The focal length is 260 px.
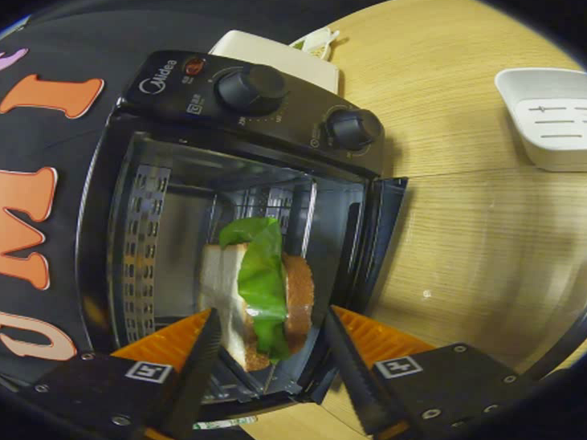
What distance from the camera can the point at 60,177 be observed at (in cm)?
41.6

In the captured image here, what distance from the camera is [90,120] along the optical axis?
43.5 cm

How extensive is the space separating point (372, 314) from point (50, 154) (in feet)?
2.30

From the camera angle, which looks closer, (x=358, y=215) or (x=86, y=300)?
(x=86, y=300)

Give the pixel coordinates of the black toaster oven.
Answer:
[230, 188]

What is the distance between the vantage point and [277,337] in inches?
5.50

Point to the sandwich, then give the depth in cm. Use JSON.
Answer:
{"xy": [255, 297], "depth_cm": 13.5}

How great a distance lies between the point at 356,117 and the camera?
15.3cm

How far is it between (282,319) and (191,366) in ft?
0.22

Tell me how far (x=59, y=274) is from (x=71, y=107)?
470mm

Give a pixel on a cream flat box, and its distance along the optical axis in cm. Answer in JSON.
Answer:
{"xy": [279, 57], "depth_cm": 21.8}

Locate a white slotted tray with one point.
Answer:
(572, 120)

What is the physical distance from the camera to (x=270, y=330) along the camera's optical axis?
138 mm

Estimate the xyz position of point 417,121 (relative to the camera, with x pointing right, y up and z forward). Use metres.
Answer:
(0.106, 0.094, 0.190)

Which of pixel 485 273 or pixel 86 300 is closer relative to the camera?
pixel 86 300

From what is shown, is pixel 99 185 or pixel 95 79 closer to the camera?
pixel 99 185

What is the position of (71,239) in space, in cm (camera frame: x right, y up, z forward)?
(-51.5, -5.2, 45.2)

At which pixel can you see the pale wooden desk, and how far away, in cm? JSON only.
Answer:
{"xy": [439, 85], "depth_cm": 17.1}

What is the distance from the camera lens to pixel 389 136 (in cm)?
21.2

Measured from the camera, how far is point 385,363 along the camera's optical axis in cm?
7.4

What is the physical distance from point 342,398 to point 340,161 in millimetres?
241

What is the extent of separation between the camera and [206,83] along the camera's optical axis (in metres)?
0.12
